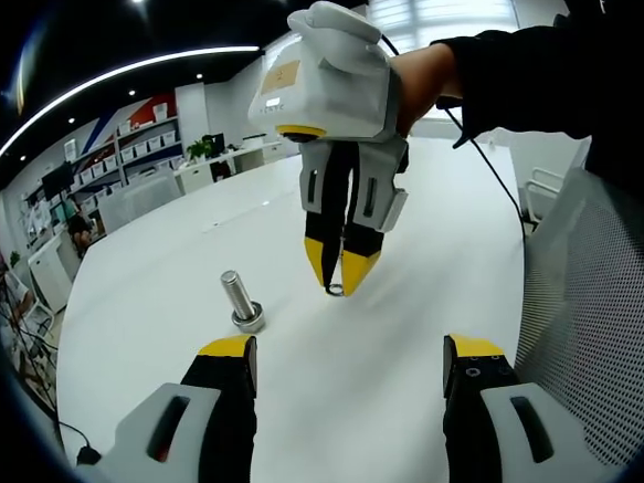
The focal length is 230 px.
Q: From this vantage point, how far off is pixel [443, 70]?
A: 4.9 inches
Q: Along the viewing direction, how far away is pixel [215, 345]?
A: 3.8 inches
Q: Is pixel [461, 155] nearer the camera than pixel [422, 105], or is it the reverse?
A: pixel [422, 105]
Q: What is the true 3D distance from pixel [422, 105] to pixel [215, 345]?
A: 7.6 inches
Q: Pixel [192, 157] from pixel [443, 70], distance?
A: 139.2 inches
